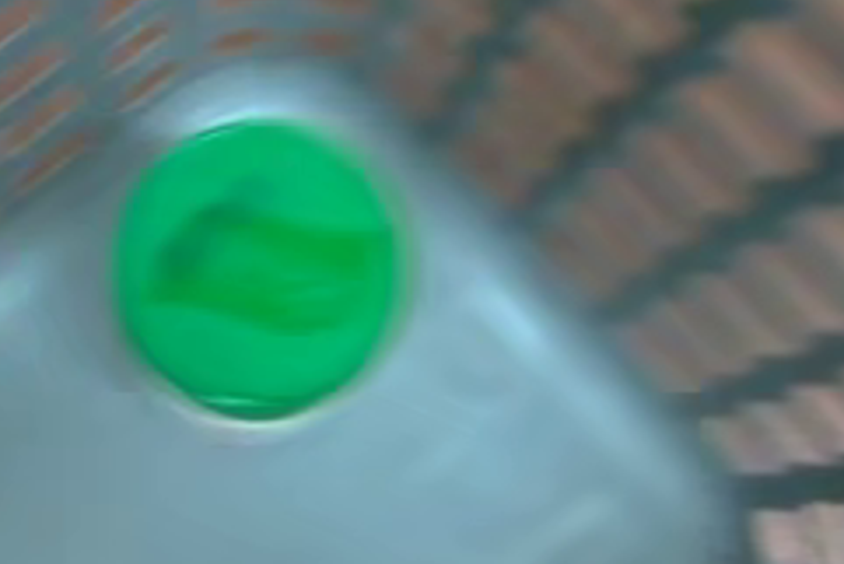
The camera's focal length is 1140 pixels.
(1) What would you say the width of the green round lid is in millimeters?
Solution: About 65 mm
